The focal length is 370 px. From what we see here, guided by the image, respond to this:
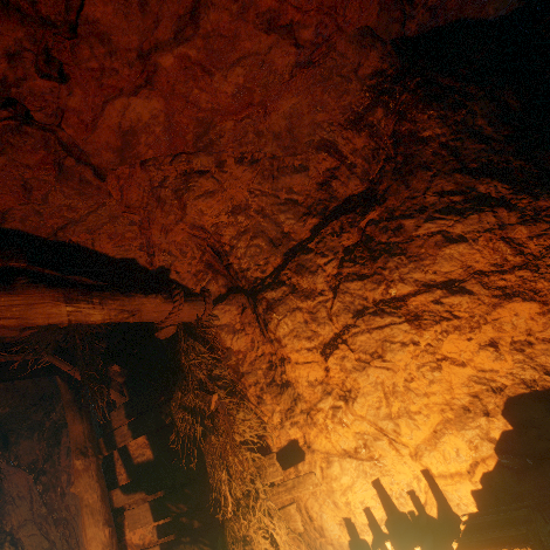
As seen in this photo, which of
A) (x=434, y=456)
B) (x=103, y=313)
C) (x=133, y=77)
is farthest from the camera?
(x=434, y=456)

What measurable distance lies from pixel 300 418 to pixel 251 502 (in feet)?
3.01

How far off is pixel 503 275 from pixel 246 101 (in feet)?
8.14

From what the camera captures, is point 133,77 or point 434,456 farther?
point 434,456

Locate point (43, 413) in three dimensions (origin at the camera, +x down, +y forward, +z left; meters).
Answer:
(2.52, 6.64, 4.21)

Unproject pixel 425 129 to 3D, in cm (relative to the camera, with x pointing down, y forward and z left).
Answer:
(-121, 316, -124)

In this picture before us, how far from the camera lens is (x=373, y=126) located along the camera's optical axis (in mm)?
3429

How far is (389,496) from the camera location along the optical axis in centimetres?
380

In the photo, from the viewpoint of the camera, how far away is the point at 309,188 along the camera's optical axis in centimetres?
390

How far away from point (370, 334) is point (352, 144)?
1852 millimetres

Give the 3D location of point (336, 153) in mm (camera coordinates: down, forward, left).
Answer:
(-1215, 3767, -606)

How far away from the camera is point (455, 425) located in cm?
345

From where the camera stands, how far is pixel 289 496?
379 cm

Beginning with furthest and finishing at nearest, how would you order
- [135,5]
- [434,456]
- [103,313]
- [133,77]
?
[434,456] > [103,313] > [133,77] > [135,5]

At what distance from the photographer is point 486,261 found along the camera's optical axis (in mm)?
3174

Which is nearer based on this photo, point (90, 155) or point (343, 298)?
point (90, 155)

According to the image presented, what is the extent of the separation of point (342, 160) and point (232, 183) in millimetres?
1148

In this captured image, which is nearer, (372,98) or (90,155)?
(90,155)

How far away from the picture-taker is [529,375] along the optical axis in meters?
3.09

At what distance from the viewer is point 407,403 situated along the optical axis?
3.64 m

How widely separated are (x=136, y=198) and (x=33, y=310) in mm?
1226

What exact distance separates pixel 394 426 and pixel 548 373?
4.50 feet

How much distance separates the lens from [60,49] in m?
1.99
